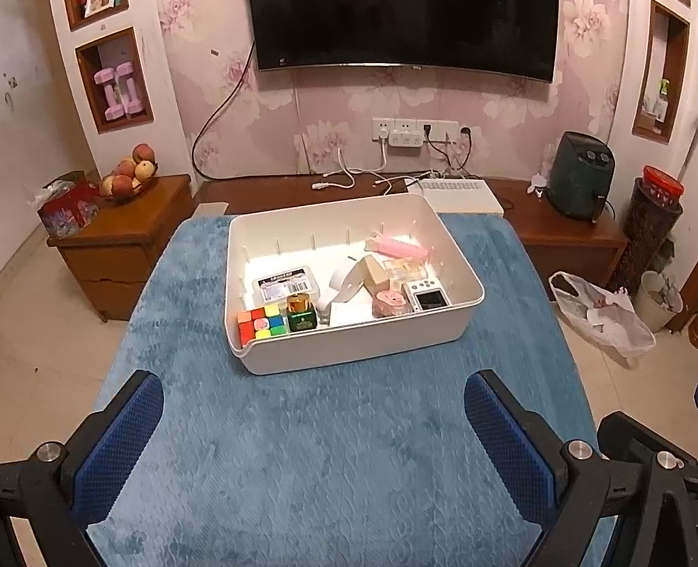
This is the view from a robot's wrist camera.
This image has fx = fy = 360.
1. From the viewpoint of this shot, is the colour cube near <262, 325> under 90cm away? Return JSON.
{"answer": true}
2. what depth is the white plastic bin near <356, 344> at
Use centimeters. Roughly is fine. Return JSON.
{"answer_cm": 42}
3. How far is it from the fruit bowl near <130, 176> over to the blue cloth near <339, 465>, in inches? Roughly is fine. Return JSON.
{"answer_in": 47}
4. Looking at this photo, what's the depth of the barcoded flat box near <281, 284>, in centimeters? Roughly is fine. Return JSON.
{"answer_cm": 50}
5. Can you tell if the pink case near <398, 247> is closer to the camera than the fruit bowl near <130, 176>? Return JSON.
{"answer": true}
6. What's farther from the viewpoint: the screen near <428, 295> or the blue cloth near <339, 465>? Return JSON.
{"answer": "screen"}
